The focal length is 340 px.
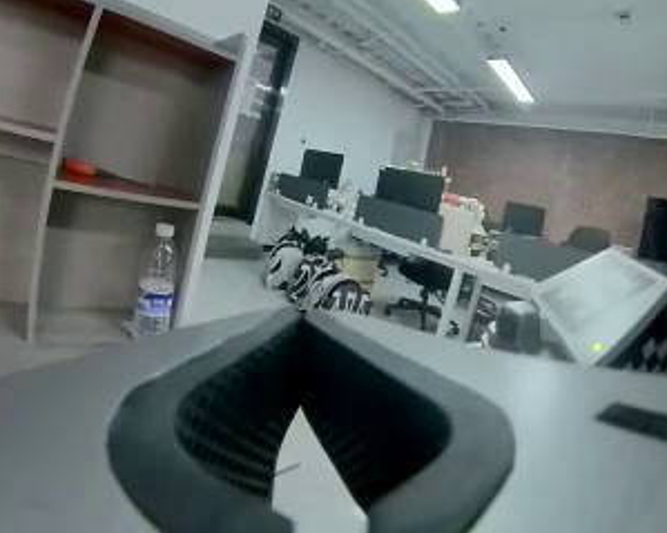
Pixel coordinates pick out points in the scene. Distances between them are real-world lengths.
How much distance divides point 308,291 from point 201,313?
2.801 ft

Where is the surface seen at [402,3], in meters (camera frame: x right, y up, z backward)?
(0.741, 2.430, -2.518)

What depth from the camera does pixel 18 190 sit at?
1.412 feet

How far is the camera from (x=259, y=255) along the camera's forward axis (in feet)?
12.232

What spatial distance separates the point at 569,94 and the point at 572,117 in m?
0.340

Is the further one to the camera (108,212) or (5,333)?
(108,212)

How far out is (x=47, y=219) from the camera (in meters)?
0.481

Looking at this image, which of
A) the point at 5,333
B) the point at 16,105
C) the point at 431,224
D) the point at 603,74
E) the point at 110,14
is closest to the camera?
the point at 110,14

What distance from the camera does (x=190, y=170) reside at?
0.585 m

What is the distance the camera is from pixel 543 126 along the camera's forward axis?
4143mm

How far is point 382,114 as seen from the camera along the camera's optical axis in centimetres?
463.0

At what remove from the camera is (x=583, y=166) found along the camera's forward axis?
12.816 ft

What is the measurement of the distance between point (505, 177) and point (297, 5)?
3.716 m

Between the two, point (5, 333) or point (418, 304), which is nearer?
point (5, 333)

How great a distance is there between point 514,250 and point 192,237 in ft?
6.639

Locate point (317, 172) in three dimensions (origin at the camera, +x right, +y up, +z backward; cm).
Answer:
(-15.8, 97.9, -346.2)

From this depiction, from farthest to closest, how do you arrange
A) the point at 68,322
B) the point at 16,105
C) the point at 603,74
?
the point at 603,74
the point at 68,322
the point at 16,105

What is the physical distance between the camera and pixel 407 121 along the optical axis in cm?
480.8

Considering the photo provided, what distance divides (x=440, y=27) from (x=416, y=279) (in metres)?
2.556

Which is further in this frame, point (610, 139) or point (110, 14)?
point (610, 139)

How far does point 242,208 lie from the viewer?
3.832m

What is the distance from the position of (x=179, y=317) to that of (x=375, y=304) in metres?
2.674

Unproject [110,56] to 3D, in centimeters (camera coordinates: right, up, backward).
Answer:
(-39.6, 34.5, -43.1)
